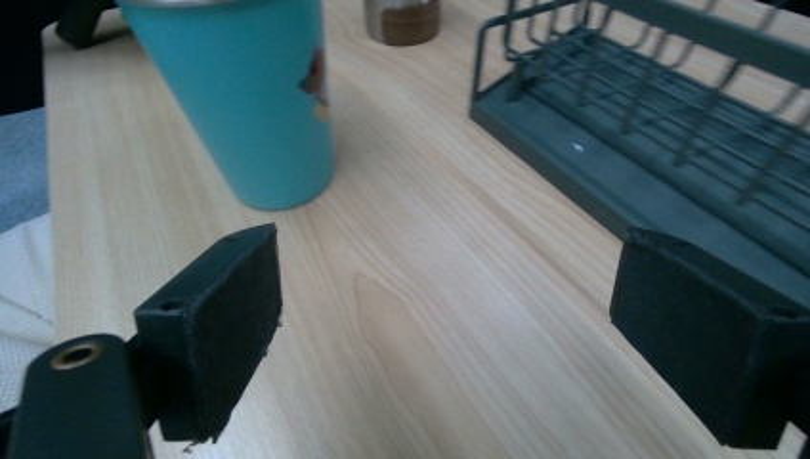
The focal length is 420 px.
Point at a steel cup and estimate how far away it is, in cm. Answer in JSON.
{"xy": [402, 21], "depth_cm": 33.7}
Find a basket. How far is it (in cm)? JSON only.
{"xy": [652, 125], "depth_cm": 22.5}
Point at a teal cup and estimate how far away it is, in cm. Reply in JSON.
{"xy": [255, 98], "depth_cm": 17.1}
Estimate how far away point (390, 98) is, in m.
0.297
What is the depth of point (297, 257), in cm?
20.4
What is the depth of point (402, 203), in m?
0.227
